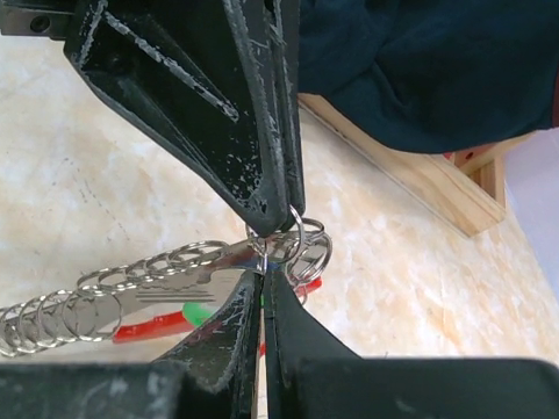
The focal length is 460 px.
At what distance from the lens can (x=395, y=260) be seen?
43.1cm

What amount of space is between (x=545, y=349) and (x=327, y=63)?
15.57 inches

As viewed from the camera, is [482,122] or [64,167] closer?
[64,167]

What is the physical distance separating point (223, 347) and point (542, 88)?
0.357 meters

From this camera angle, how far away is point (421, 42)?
399 millimetres

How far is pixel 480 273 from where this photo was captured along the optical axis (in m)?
0.503

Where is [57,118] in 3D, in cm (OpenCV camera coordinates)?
(-15.0, -6.1, 30.6)

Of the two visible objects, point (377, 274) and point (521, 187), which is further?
point (521, 187)

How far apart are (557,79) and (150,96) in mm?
321

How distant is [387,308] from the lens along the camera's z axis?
393mm

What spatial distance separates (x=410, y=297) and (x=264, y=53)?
13.41 inches

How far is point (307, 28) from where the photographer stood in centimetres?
39.3

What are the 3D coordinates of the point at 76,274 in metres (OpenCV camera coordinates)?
(-0.118, 0.038, 0.262)

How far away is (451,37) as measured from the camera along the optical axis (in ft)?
1.232

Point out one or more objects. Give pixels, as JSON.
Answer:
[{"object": "keyring", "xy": [113, 274]}]

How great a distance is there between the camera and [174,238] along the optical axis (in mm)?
310

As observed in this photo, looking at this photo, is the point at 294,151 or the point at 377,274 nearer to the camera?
the point at 294,151

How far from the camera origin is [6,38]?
31.4cm
